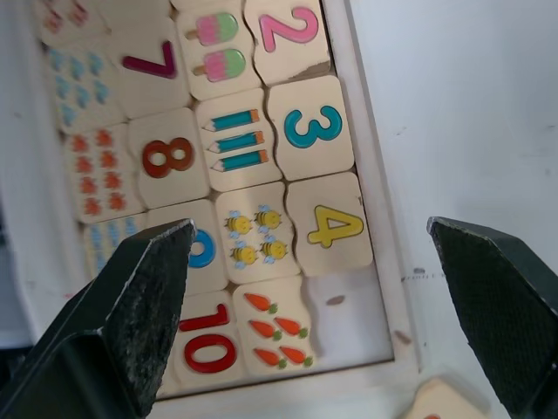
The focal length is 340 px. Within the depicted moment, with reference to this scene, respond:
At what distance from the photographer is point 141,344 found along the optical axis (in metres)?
0.067

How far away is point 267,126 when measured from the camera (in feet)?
0.422

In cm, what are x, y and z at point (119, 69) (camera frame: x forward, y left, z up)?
(13.2, 6.3, 5.5)

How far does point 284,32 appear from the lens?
12.7 cm

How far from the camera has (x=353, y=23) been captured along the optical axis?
12.6 cm

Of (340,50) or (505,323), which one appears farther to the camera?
(340,50)

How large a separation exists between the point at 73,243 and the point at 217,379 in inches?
3.17

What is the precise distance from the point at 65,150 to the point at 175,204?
51 mm

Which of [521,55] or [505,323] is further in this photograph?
[521,55]

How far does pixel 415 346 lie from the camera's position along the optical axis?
0.427 feet

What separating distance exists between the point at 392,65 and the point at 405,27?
15 mm

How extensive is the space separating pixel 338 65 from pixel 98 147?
3.87 inches

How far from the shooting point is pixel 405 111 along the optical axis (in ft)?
0.415

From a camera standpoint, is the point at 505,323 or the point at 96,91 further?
the point at 96,91

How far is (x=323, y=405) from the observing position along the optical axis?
0.442ft

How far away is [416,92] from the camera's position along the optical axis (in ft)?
0.413

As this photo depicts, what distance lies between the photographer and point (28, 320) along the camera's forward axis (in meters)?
0.144

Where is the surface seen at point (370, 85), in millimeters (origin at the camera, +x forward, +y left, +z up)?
(127, -34, 46)

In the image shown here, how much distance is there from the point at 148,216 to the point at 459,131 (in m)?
0.122

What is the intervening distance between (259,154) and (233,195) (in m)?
0.018

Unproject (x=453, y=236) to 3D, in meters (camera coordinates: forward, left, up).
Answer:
(0.090, -0.046, -0.007)
